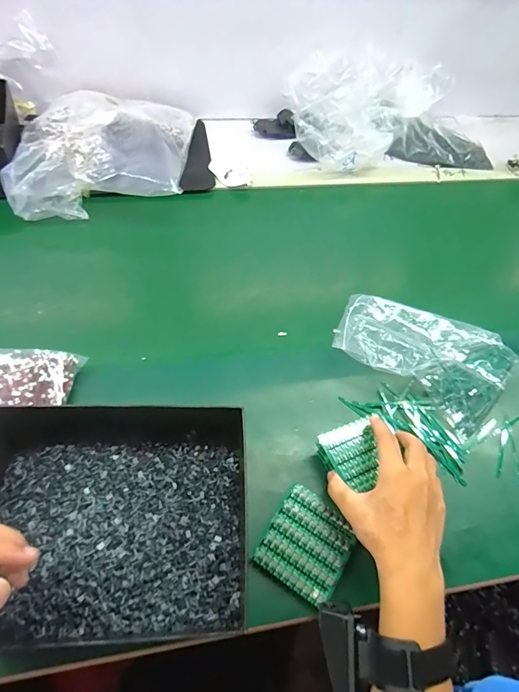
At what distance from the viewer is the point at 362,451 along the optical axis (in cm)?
43.5

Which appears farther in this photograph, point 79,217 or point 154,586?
point 79,217

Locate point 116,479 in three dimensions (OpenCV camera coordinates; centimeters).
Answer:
(-13.8, 12.8, 38.4)

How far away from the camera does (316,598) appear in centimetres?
37.0

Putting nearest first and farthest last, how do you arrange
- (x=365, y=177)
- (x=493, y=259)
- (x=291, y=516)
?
(x=291, y=516), (x=365, y=177), (x=493, y=259)

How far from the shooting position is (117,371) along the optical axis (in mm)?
509

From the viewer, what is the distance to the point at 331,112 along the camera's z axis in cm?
84.3

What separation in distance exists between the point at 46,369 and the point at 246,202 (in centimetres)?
49.3

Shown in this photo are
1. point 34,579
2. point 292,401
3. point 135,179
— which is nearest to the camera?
point 34,579

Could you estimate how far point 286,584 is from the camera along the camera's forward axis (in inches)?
14.89

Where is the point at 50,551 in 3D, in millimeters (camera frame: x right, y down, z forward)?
(-179, 176, 343)

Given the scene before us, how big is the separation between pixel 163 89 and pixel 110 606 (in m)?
1.022

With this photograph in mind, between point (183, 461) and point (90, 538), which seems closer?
point (90, 538)

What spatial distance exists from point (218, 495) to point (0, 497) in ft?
0.667

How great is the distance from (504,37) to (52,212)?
40.70 inches

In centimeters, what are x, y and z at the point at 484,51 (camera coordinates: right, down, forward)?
(51.3, -67.4, 91.4)

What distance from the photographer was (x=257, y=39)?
34.75 inches

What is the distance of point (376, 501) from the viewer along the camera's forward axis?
0.365 m

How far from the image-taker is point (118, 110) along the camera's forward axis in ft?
2.517

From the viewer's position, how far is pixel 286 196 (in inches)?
31.54

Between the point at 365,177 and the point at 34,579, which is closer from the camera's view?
the point at 34,579

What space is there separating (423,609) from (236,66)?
1.062 meters

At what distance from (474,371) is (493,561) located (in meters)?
0.222
